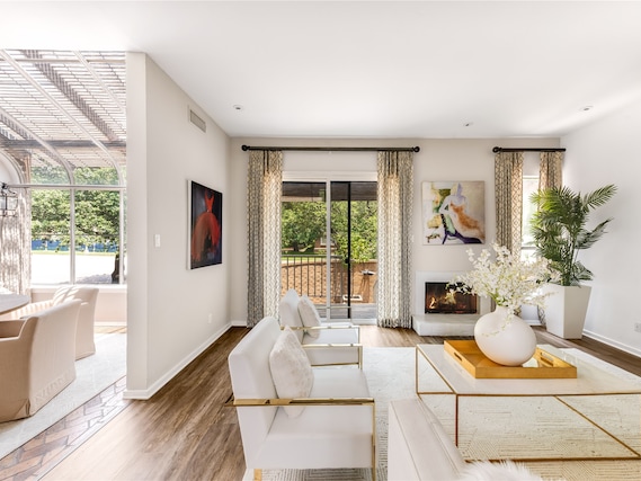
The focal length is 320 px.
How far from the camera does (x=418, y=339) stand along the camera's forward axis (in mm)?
4287

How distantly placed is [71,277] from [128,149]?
3476 mm

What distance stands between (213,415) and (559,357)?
2585 millimetres

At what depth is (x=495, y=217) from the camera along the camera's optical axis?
485 centimetres

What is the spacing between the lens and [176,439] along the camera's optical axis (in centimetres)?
218

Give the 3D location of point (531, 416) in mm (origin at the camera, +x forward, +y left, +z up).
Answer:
(2349, -1597, -1331)

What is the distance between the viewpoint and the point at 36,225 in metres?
4.98

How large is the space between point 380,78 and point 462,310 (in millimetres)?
3580

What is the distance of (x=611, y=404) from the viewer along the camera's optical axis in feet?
8.16

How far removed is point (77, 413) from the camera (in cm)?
249

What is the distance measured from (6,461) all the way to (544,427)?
3455 millimetres

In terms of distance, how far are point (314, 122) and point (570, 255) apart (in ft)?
12.6

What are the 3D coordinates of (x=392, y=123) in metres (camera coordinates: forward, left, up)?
(4.29, -0.98, 1.59)

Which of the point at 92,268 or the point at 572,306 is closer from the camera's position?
the point at 572,306

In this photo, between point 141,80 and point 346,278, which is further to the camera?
point 346,278

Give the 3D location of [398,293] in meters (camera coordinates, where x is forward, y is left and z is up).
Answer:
(4.79, -1.19, -0.80)

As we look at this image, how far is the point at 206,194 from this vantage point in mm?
3954

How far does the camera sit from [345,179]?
4.99 metres

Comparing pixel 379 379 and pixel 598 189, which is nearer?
pixel 379 379

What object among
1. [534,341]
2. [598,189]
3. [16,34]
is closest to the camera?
[534,341]

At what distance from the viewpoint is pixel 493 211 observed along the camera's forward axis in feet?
16.0

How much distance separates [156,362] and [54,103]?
3.37 meters

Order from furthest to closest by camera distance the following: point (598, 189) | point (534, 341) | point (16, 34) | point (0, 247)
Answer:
point (0, 247) > point (598, 189) > point (16, 34) > point (534, 341)
